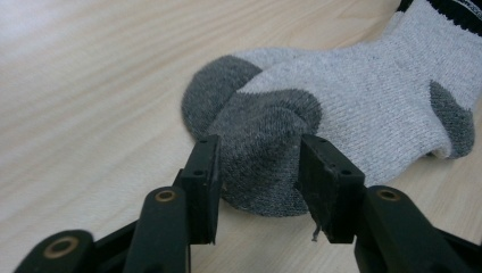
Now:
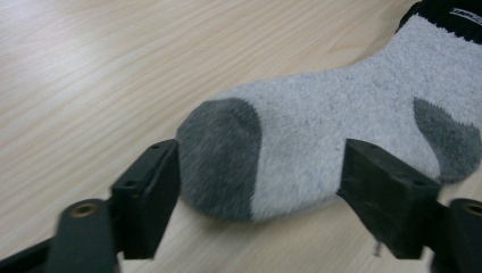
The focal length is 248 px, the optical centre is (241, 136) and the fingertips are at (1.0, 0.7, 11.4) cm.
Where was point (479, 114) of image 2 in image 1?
[475, 100]
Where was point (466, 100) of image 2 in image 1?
[467, 86]
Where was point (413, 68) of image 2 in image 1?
[426, 51]
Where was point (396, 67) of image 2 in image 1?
[412, 49]
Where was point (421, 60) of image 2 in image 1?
[431, 44]
